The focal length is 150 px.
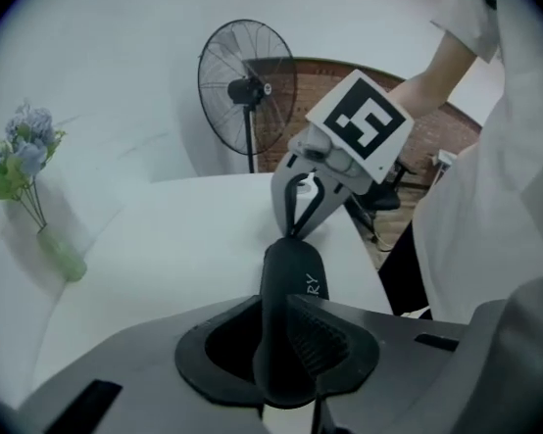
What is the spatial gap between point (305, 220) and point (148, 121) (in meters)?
0.648

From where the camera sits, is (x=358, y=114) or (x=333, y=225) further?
(x=333, y=225)

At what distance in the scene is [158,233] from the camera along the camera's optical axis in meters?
0.260

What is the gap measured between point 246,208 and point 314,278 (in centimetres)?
22.3

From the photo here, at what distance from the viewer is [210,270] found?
202mm

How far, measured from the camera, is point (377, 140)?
0.334 feet

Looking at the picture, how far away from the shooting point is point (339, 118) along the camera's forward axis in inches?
4.23

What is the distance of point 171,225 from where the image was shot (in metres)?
0.277

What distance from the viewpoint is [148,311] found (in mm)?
148

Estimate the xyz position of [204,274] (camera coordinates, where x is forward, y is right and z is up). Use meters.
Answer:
(0.197, -0.098, -0.084)

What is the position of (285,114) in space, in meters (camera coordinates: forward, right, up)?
(1.111, 0.116, 0.866)

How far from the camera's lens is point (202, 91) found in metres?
0.486

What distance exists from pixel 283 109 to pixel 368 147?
1317mm

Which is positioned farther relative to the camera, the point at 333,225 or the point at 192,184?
the point at 192,184

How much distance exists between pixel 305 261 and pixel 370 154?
115mm

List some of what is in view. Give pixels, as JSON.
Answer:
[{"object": "case", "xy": [287, 303]}]

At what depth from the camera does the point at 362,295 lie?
0.163 m

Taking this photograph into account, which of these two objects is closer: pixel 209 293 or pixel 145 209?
pixel 209 293
